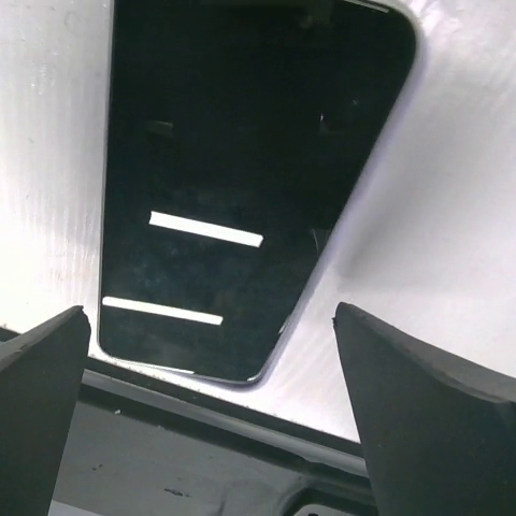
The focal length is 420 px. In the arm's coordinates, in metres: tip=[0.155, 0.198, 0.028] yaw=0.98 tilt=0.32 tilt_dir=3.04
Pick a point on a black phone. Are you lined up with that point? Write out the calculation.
Black phone: pixel (249, 106)
Where the gripper would land: (220, 281)
Offset right in the picture ≈ 0.010 m
Offset up in the picture ≈ 0.069 m
Picture right, in the arm's axes = (cos(yaw), sin(yaw)) = (cos(0.98), sin(0.98)) = (0.557, 0.830)
Picture up, in the arm's axes = (-sin(yaw), cos(yaw)) = (-0.830, 0.557)
Move = offset right · picture right + offset up · picture up = 0.010 · (0.557, 0.830) + 0.069 · (-0.830, 0.557) = (-0.052, 0.047) m
Goal = tip + move = (0.155, 0.198) + (-0.052, 0.047) = (0.103, 0.245) m
Distance to move = √((-0.052)² + 0.047²) = 0.070 m
Lined up (within 0.02 m)? 0.070 ≥ 0.02, so no
